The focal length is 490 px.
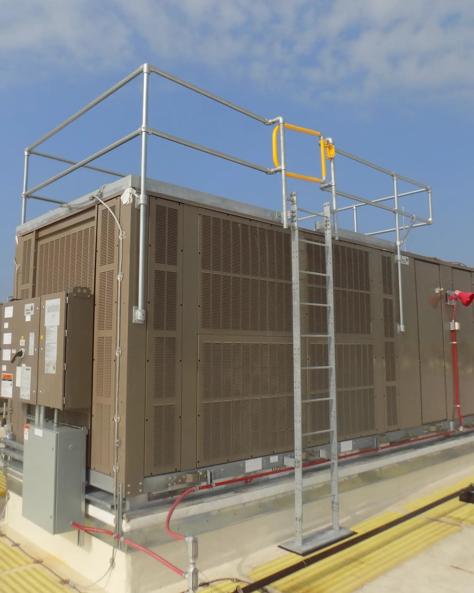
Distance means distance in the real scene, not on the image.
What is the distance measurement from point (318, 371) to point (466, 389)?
404 centimetres

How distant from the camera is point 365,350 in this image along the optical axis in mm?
6809

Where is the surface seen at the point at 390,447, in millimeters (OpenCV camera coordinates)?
(2186, 2161, 6930)

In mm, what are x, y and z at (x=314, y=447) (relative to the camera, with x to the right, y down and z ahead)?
(946, 1853, 5941)

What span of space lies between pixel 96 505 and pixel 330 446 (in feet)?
9.30

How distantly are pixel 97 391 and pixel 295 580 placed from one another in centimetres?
263

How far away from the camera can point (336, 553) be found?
516 centimetres

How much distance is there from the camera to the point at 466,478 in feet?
26.7

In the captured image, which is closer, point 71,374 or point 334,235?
point 71,374

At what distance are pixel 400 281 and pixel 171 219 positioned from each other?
402 centimetres

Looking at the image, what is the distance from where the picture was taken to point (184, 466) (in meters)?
4.77

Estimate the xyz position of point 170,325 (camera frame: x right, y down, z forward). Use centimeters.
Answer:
(-66, 29, 478)

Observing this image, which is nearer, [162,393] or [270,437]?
[162,393]

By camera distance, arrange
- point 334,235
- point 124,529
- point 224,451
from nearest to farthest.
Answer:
point 124,529, point 224,451, point 334,235

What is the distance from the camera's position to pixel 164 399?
4672 millimetres

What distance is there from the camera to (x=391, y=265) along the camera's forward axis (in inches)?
294

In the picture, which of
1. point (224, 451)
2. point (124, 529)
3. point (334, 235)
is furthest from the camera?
point (334, 235)

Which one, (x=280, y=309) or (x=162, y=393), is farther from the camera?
(x=280, y=309)

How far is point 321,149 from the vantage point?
6074mm

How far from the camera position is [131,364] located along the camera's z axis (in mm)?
4445

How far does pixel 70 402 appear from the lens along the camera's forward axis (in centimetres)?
473

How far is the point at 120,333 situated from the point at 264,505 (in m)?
2.56

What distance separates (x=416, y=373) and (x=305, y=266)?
2.87 metres
